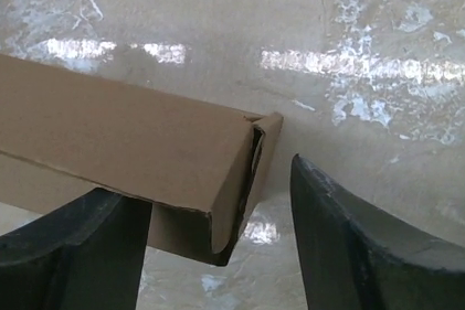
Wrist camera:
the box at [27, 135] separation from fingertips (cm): 6.3
